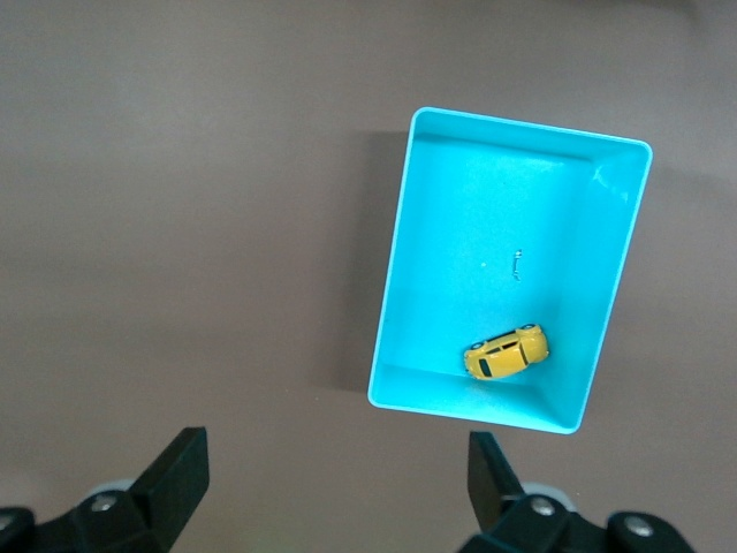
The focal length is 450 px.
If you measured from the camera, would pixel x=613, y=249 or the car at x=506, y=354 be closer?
Pixel x=613, y=249
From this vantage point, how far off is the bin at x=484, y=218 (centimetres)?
55.6 cm
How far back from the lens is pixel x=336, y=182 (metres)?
0.551 m
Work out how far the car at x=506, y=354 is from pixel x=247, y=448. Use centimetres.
37.7 cm
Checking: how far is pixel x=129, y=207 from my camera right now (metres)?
0.561 m
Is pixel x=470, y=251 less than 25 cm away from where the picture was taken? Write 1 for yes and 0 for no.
0
